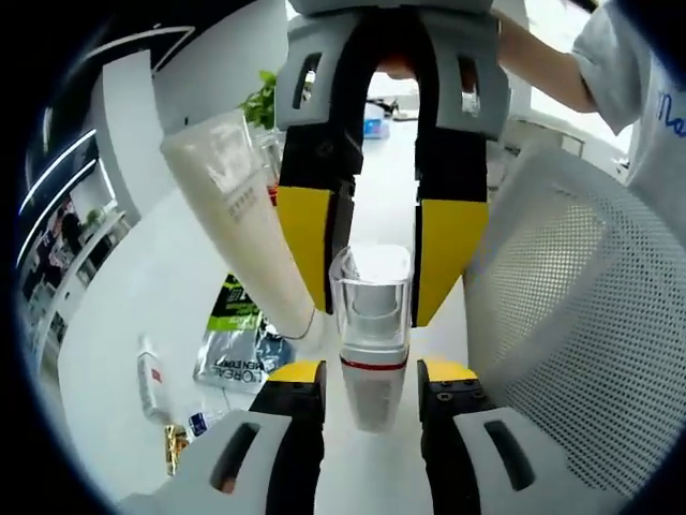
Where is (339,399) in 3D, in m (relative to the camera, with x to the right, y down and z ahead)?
(-0.020, 0.105, 0.155)

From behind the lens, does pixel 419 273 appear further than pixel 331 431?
No

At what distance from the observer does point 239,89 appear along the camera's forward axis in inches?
61.68

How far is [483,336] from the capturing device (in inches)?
7.18

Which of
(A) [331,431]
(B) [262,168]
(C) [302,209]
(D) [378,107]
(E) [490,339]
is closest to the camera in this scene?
(C) [302,209]

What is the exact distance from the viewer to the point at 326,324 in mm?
206

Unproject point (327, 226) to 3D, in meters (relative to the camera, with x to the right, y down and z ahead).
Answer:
(-0.012, -0.012, 0.072)

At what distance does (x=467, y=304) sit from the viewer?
0.21 metres

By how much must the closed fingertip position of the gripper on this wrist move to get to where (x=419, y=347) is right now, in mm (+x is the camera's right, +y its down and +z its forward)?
(49, 20, 56)

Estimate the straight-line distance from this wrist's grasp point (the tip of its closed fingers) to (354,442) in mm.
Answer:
79

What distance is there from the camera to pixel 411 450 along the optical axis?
0.392 ft

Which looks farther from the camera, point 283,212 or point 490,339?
point 490,339

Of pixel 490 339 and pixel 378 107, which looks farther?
pixel 378 107

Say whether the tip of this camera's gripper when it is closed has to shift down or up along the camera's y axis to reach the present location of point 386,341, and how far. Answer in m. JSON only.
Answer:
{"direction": "up", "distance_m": 0.023}

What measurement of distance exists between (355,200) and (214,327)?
28.8cm

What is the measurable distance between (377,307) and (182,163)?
0.09m

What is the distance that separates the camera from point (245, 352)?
18.6cm

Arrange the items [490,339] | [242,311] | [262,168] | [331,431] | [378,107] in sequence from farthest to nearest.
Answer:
[378,107] → [242,311] → [490,339] → [331,431] → [262,168]

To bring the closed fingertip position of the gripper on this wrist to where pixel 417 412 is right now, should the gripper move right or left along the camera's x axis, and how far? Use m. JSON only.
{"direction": "right", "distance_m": 0.042}

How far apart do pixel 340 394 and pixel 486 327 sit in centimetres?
14.3

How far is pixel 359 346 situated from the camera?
7.9cm

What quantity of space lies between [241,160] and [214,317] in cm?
20.4

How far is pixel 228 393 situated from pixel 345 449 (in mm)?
117

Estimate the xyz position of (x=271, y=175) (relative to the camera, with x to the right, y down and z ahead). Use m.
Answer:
(-0.059, -0.057, 0.129)

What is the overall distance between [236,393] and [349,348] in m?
0.16

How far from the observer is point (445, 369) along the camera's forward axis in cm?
8.8

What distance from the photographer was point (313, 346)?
186mm
